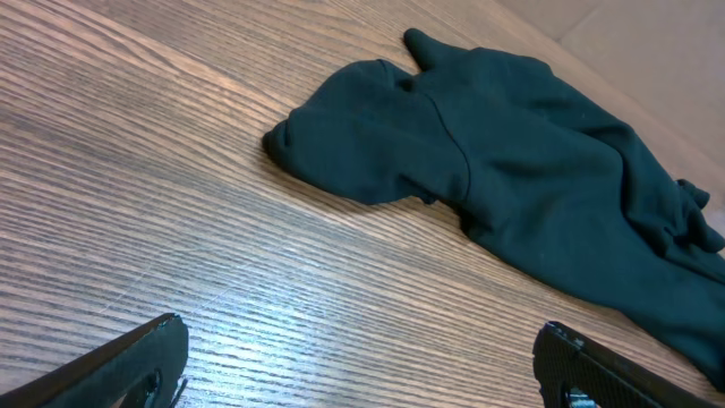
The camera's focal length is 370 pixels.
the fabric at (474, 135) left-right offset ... Right by 2.8 inches.
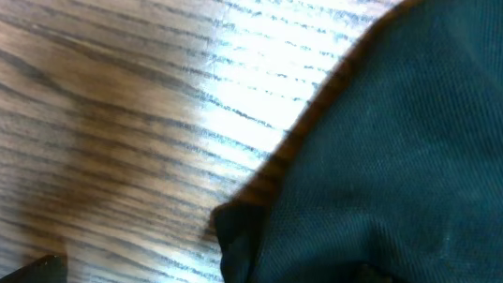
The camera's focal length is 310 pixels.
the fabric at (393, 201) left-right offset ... Right by 2.4 inches.
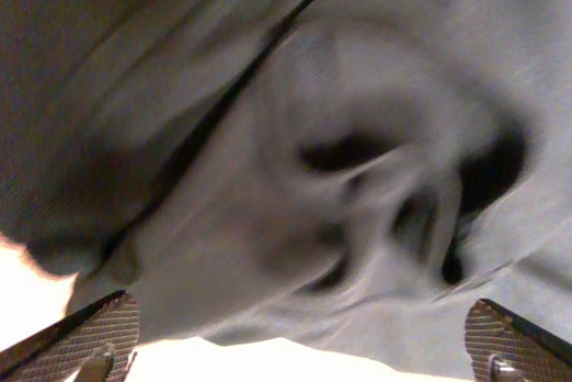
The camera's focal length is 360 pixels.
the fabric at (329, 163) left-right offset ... Right by 0.4 inches.
